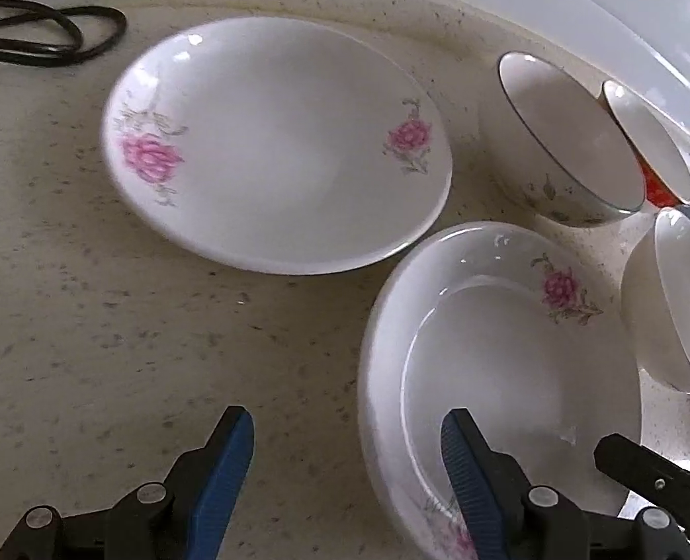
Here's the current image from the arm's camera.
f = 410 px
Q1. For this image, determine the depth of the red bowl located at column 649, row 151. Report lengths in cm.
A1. 26 centimeters.

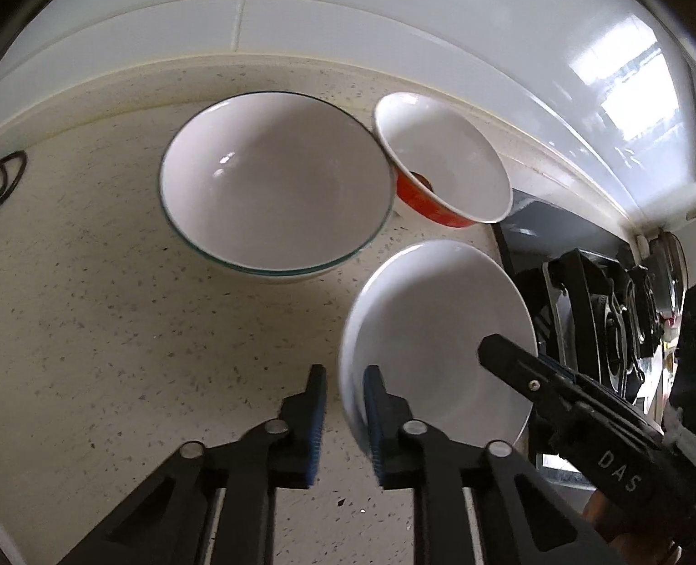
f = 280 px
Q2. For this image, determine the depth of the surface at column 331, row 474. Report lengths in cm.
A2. 13 centimeters.

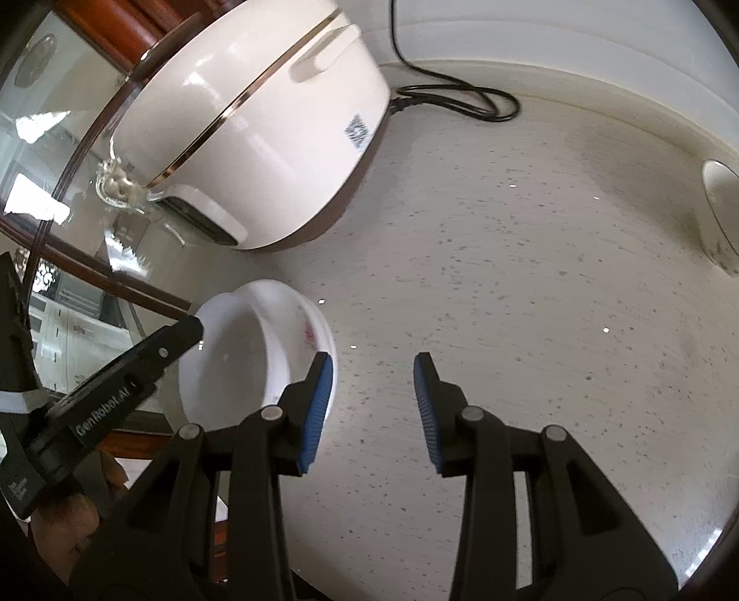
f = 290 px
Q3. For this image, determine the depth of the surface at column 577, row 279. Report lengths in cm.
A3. 18 centimeters.

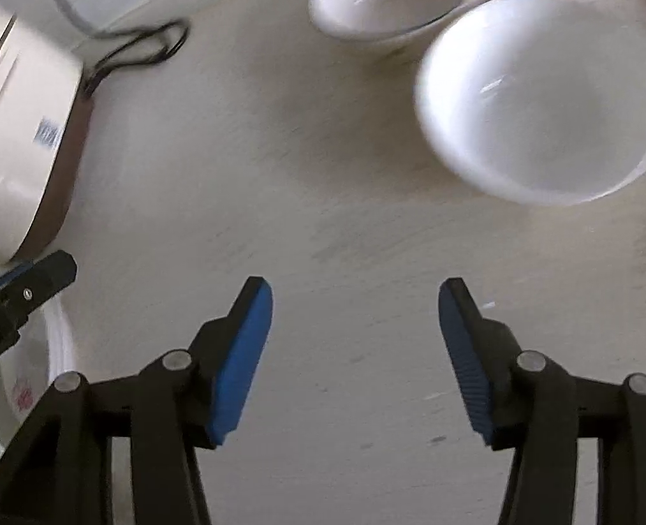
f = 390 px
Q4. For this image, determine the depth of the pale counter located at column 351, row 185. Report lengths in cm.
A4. 25 centimeters.

